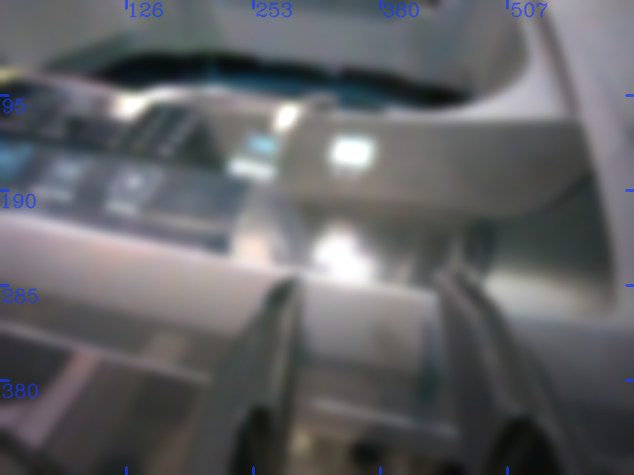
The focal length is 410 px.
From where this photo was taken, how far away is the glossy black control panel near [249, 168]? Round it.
18 cm

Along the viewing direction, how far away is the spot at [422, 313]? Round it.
12 cm

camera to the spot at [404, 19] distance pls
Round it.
40 cm

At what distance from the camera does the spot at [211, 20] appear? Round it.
45 cm

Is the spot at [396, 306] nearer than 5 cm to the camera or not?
no

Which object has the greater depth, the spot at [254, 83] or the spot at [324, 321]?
the spot at [254, 83]

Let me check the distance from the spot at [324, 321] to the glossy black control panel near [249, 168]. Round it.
8 cm

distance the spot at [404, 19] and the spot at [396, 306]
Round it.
36 cm

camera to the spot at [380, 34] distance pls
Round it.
41 cm

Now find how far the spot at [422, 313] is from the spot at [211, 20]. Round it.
44 cm

